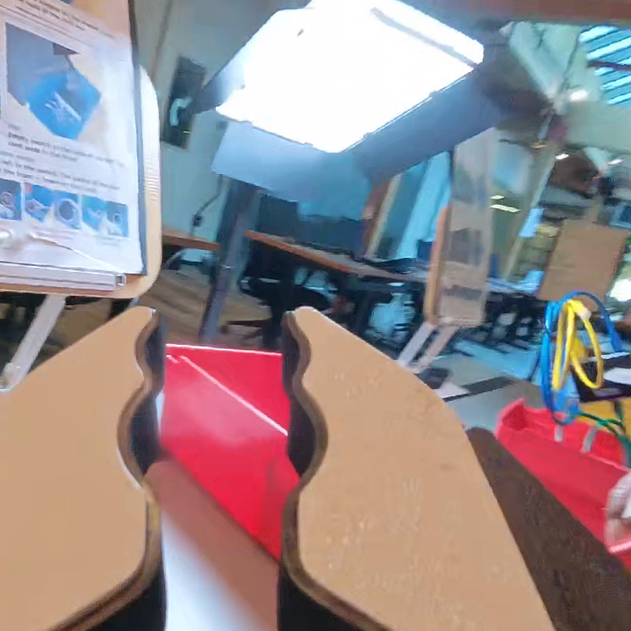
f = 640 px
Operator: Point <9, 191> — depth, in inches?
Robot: 19 in.
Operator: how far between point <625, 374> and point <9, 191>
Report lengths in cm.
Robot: 67 cm.
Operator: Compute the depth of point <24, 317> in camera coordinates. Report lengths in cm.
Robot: 252 cm.
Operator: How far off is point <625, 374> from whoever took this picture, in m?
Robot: 0.77 m.
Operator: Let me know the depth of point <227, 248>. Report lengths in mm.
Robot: 969 mm.
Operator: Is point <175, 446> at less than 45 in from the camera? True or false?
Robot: True.
